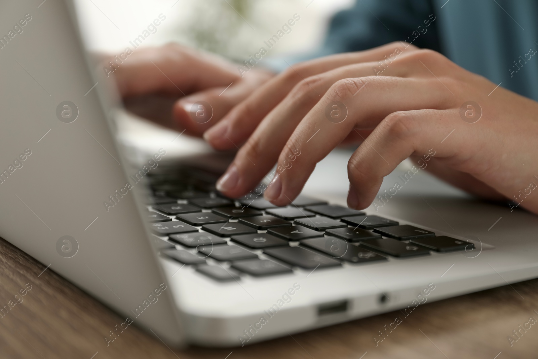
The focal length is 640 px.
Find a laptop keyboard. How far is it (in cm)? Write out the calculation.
Pixel: (275, 232)
Edges: (148, 221), (468, 248)
Size in pixels = √((468 - 148)² + (248 - 221)²) = 321 px
True size ≈ 11.5 cm
Distance from the camera = focal length · true size / size in pixels = 640 · 11.5 / 321 = 22.9 cm
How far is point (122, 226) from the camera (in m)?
0.17
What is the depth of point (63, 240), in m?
0.19
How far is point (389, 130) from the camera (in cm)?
26.5
